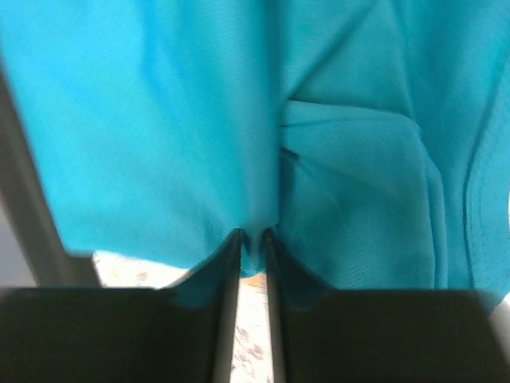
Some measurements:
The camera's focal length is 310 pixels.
forward TCP travel left to the teal cloth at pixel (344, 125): 0.9 in.
TCP lateral offset to the teal cloth: Right 1.5 in.
